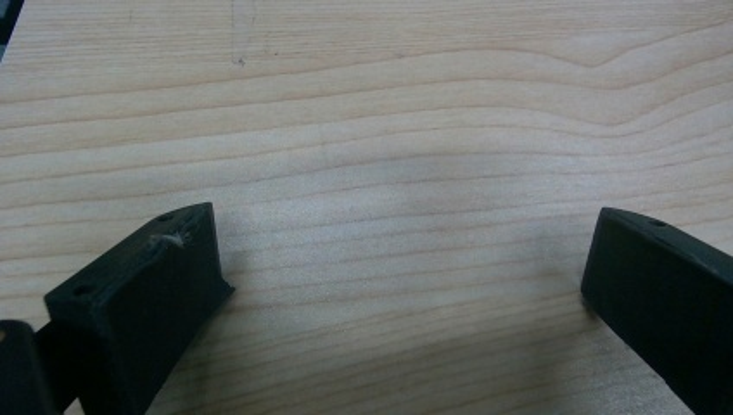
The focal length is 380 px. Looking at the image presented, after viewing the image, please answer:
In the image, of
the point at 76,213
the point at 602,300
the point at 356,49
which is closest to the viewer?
the point at 602,300

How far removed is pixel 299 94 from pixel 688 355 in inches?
4.78

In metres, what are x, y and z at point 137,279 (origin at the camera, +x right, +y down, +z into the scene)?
(-0.038, 0.012, 0.062)

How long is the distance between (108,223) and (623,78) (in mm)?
176

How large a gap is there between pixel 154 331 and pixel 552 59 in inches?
5.75

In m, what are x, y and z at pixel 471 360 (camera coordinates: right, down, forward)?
(0.027, 0.039, 0.095)

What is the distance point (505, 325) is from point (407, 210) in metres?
0.042

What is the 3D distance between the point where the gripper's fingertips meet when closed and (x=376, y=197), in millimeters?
13

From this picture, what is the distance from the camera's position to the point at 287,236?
11.0cm

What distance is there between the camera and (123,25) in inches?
5.60

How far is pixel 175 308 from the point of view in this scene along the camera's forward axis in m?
0.072

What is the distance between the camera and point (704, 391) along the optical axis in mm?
62

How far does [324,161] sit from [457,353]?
6.8 cm

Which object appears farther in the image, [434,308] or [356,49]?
[356,49]

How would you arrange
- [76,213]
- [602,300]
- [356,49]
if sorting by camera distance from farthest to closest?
[356,49]
[76,213]
[602,300]

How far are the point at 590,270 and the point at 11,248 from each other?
0.159 metres

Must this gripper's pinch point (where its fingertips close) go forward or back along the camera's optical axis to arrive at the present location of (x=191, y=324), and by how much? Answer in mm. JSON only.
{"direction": "back", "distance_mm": 37}

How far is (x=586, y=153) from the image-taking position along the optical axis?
0.120 m

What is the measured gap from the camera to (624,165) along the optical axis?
118mm

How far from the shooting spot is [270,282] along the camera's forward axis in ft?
0.342

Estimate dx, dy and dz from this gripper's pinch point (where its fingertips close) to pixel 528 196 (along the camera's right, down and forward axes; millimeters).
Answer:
(40, -11, 1)

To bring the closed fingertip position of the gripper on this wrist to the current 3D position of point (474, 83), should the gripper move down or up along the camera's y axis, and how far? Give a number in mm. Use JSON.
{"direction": "up", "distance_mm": 51}

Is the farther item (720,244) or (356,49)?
(356,49)

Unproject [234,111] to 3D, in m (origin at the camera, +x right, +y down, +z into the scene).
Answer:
(-0.045, -0.033, 0.128)

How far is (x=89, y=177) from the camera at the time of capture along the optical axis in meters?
0.117

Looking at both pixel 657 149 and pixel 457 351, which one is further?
pixel 657 149

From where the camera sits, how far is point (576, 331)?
0.098 meters
